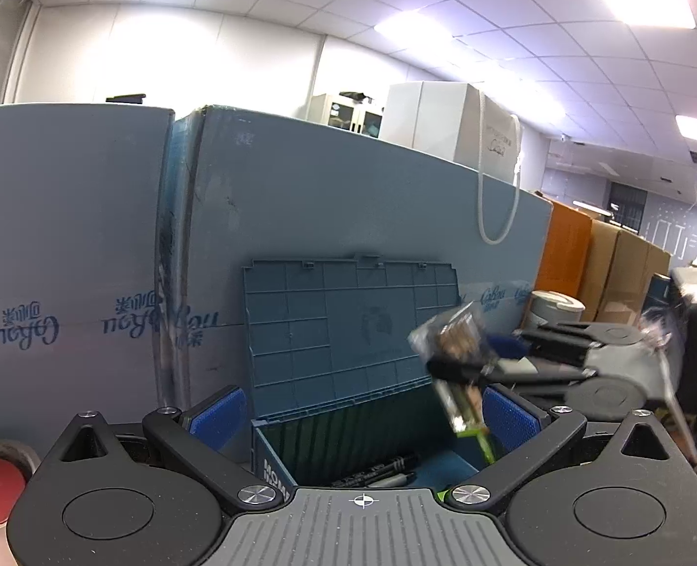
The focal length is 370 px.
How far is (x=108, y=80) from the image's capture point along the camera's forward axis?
8.219 feet

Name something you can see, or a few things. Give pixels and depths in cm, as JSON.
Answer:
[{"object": "white paper bag", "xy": [453, 118], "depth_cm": 32.3}, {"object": "blue storage box", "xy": [271, 456], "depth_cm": 18.5}, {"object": "grey can", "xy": [557, 309], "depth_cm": 43.1}]

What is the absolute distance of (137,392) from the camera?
22.7 cm

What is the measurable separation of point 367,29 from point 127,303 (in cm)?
395.1

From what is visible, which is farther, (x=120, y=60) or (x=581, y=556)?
(x=120, y=60)

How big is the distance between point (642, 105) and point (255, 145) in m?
4.342

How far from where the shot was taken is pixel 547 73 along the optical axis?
2976 millimetres

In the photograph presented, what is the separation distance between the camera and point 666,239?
3982 mm

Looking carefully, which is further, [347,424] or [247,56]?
[247,56]

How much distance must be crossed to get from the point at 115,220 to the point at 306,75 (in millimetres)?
3941

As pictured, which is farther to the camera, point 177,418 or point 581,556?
point 177,418

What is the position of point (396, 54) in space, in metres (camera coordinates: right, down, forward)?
(0.533, -2.704, 3.664)

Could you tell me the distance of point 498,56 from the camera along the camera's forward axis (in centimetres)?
303.0

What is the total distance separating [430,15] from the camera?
8.411 feet

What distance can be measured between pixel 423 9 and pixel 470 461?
3.386 m

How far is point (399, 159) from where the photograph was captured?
26.6 centimetres

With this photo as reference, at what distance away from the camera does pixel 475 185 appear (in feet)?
1.083

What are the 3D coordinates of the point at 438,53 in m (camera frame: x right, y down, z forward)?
(0.963, -2.575, 3.404)
